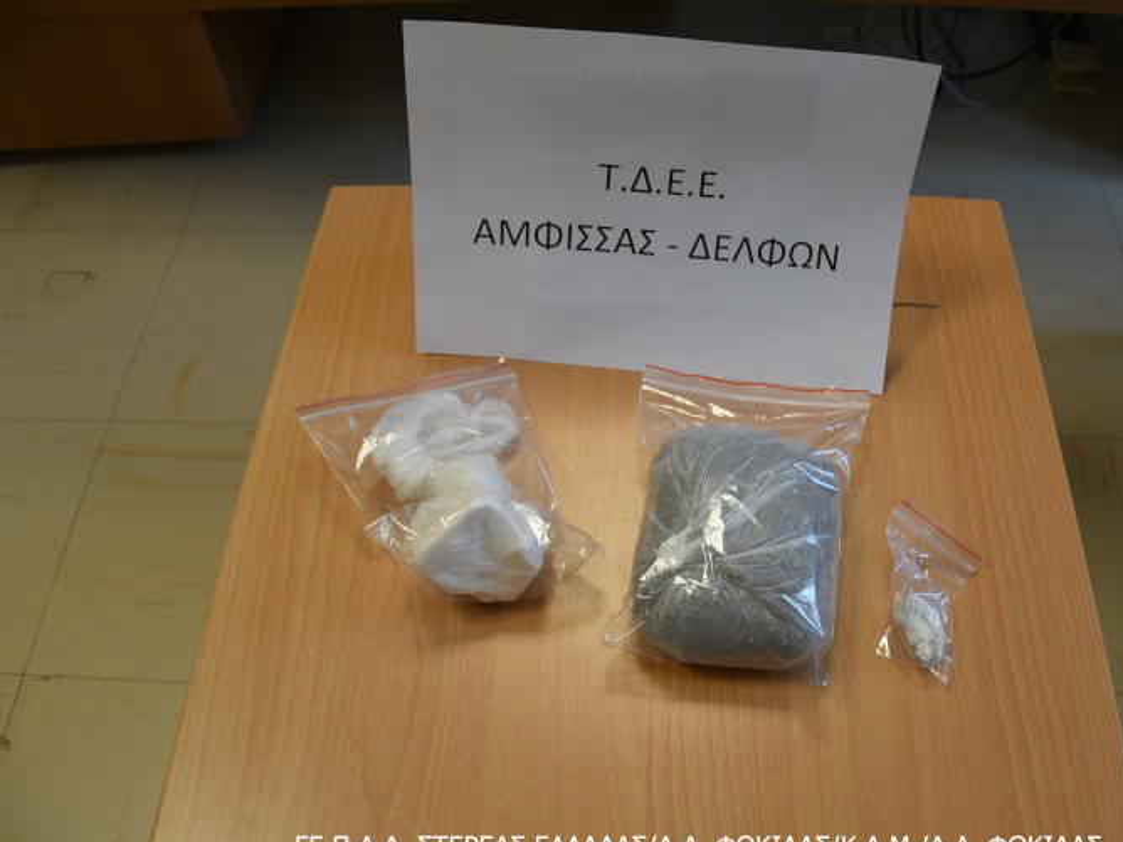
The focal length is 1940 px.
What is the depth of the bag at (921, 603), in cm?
105.5
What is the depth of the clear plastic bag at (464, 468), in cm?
109.7
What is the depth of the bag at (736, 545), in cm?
108.6
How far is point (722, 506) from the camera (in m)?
1.06
